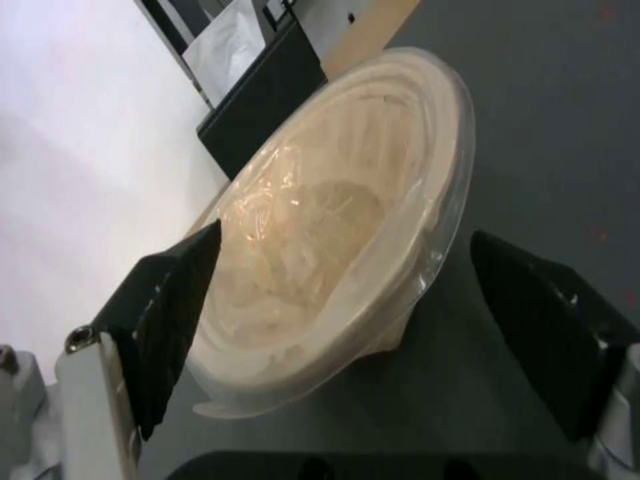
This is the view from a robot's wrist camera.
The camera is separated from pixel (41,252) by 551 mm.
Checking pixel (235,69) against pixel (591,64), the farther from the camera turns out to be pixel (235,69).
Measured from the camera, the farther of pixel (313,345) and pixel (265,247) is pixel (265,247).
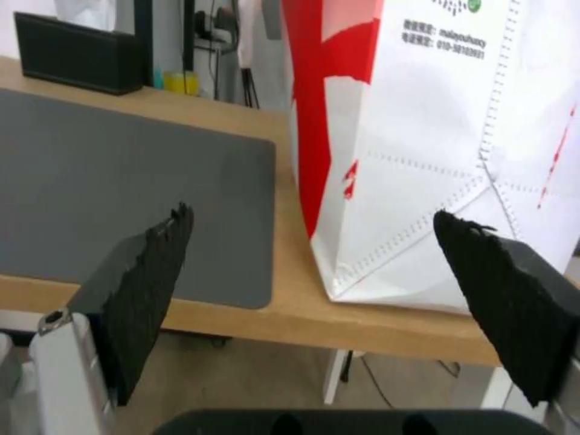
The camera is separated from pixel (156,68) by 1082 mm.
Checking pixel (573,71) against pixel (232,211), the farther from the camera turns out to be pixel (232,211).
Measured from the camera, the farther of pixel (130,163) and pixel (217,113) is pixel (217,113).
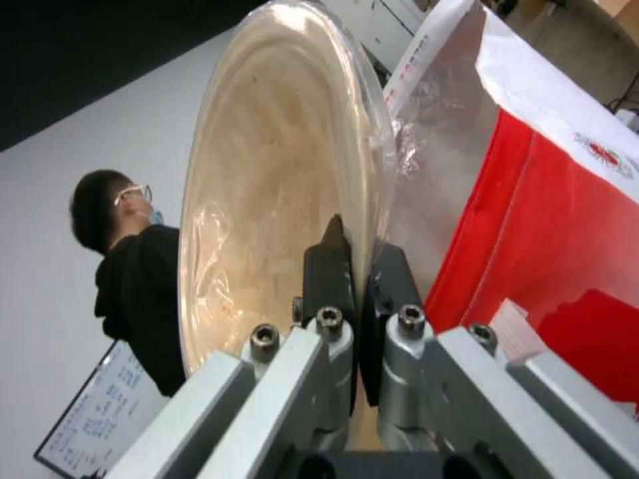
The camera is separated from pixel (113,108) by 3536 mm.
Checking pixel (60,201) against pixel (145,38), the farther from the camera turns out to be pixel (145,38).
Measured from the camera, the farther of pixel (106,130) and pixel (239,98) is pixel (106,130).
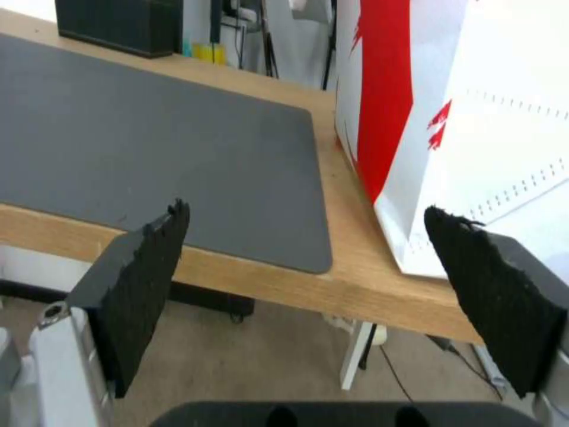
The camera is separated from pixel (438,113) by 179 mm.
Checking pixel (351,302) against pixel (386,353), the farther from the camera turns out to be pixel (386,353).
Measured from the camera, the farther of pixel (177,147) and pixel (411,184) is pixel (177,147).
